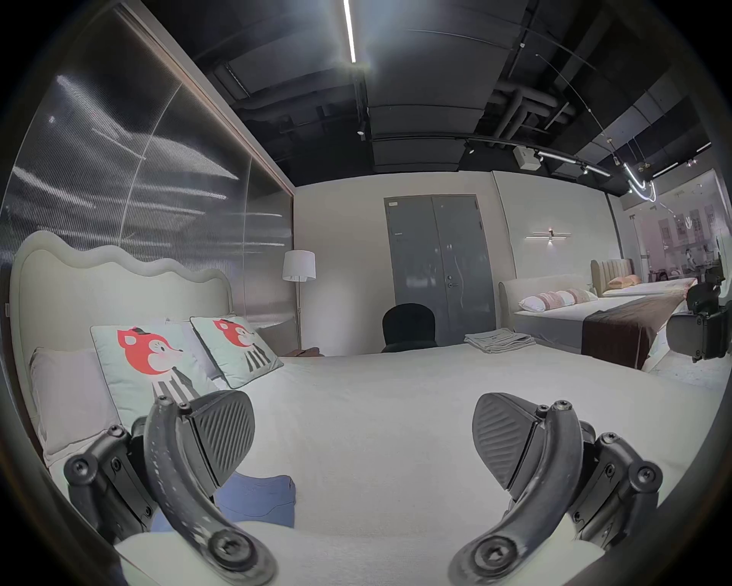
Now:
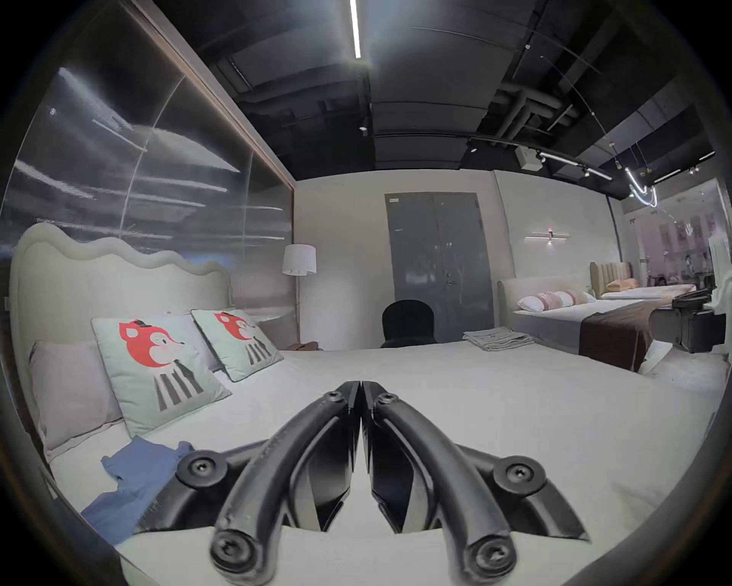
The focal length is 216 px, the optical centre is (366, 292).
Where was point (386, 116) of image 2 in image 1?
[383, 119]
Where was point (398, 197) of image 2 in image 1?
[397, 200]
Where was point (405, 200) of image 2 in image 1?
[404, 203]
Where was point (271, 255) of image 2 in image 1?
[271, 261]
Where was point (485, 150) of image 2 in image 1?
[483, 151]
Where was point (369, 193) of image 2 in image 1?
[368, 198]
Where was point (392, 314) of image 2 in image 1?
[393, 318]
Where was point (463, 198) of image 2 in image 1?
[462, 200]
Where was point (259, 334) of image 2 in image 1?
[258, 340]
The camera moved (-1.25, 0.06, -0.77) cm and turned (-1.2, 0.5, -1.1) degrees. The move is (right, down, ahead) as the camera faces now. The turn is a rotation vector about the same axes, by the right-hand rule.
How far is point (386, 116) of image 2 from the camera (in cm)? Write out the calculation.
In image 1: (383, 119)
Lens distortion: too large to triangulate
Estimated depth ≈ 183.4 cm
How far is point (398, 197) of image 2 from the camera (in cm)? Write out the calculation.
In image 1: (397, 200)
Lens distortion: too large to triangulate
Estimated depth ≈ 289.1 cm
